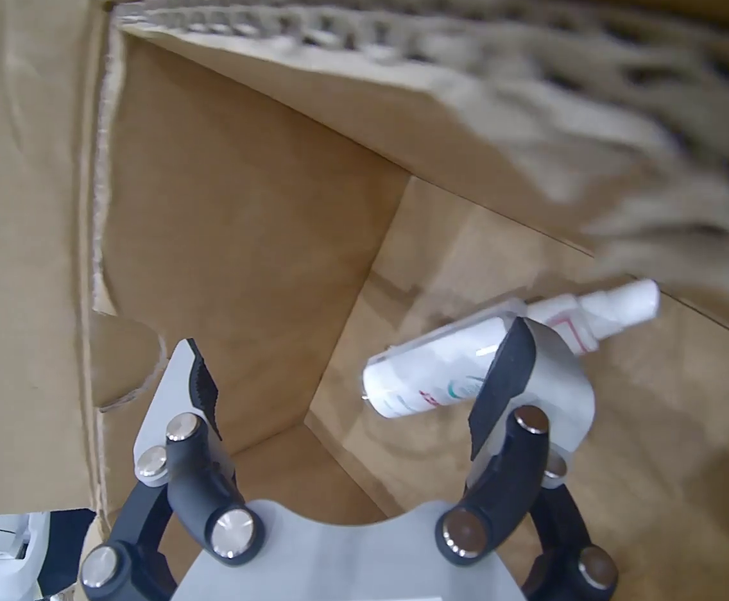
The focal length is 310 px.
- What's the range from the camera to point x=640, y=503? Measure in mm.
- about 142 millimeters
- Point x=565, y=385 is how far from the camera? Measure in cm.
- about 8.1 centimeters
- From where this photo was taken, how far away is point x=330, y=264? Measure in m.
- about 0.209 meters
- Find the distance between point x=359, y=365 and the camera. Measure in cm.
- about 24.7 centimeters
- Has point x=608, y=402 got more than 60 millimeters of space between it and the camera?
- yes
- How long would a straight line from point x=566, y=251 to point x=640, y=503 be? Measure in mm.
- about 130 millimeters
